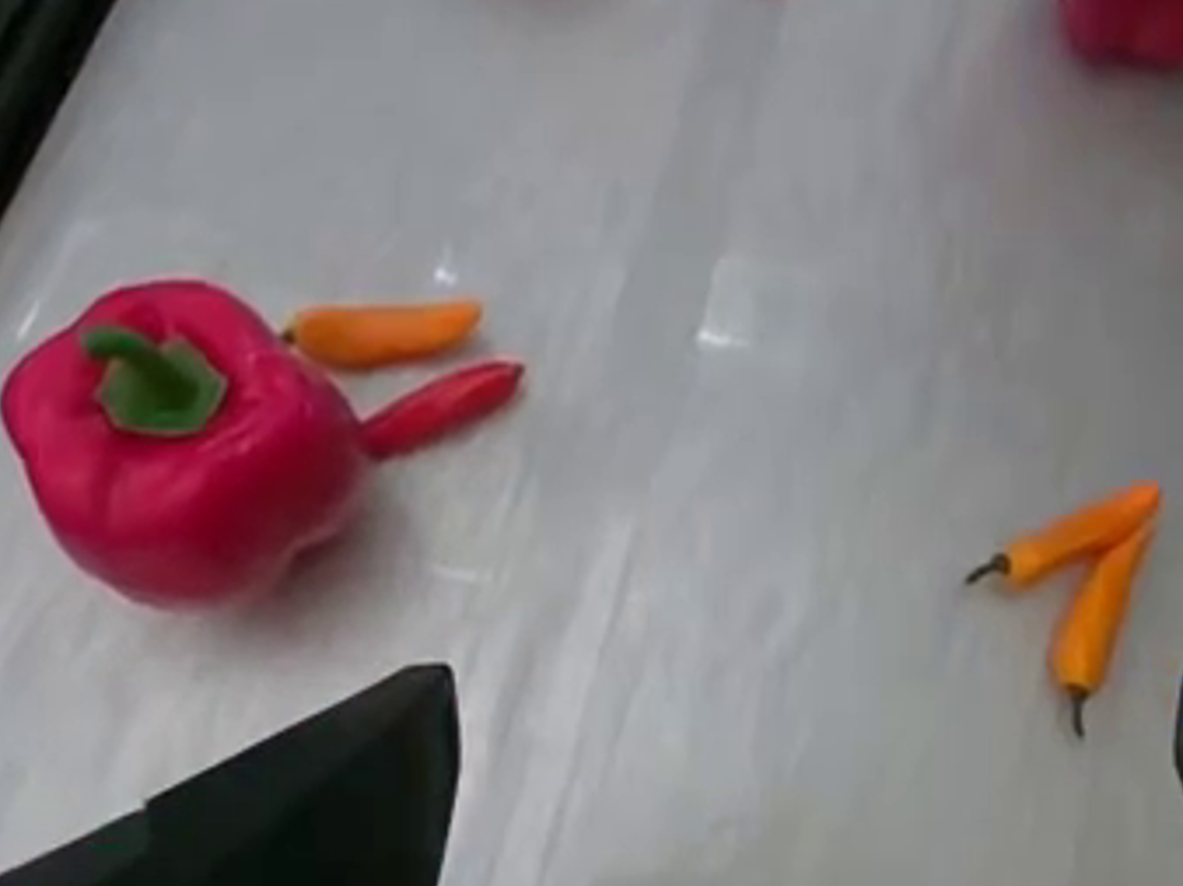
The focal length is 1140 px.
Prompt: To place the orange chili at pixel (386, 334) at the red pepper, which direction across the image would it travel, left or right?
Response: left

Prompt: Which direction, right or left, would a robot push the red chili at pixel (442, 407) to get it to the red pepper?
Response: left

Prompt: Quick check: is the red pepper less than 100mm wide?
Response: yes

